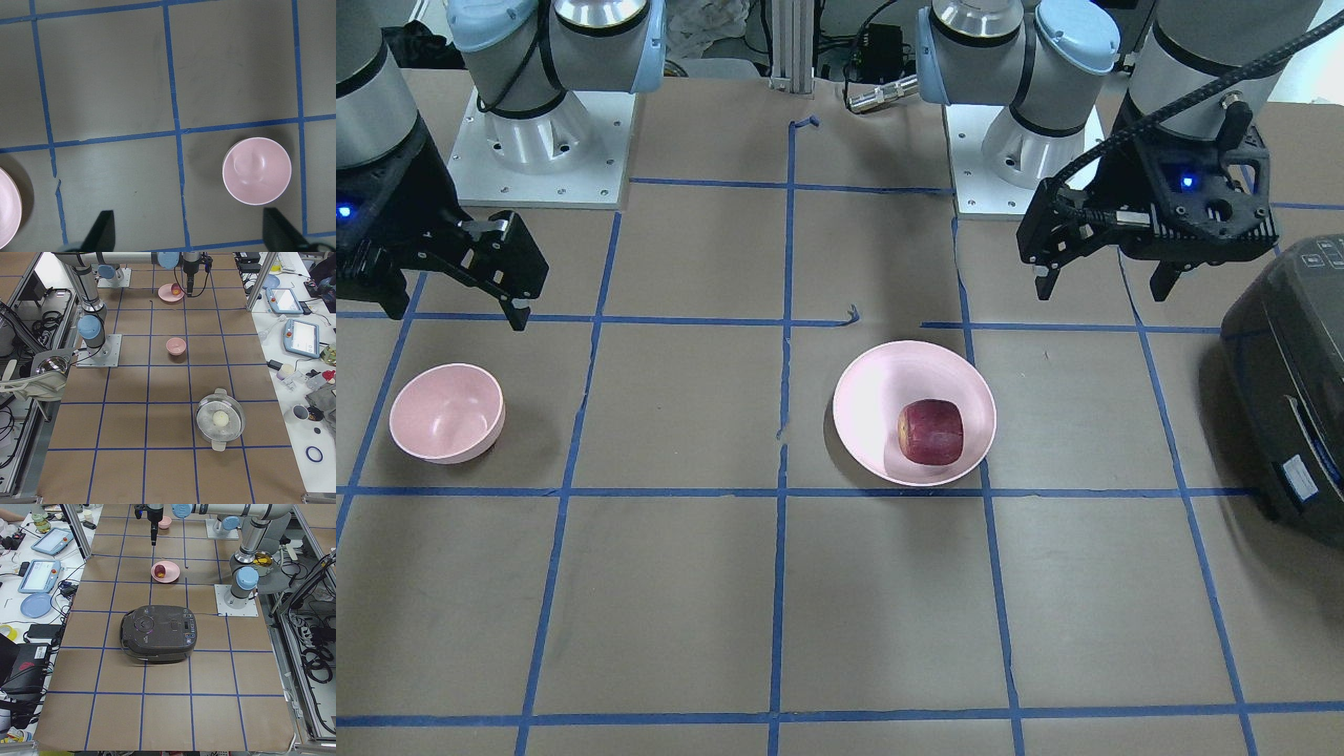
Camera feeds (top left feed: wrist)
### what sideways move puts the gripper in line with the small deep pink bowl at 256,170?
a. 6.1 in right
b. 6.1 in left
a

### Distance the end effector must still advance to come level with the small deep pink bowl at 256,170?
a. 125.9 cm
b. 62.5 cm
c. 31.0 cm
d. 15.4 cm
c

